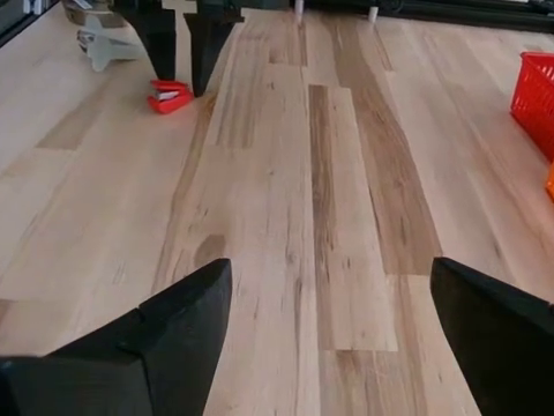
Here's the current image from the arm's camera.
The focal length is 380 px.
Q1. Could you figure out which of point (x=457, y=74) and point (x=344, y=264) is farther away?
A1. Point (x=457, y=74).

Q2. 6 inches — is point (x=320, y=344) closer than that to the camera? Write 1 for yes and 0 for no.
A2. 0

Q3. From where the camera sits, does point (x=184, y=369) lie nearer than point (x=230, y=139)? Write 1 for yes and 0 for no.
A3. 1

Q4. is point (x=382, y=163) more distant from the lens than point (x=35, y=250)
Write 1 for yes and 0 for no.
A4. 1

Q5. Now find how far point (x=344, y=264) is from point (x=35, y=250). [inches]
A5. 7.4 inches.

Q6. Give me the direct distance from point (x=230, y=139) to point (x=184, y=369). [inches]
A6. 10.2 inches.

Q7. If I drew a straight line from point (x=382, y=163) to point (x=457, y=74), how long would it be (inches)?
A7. 8.4 inches.

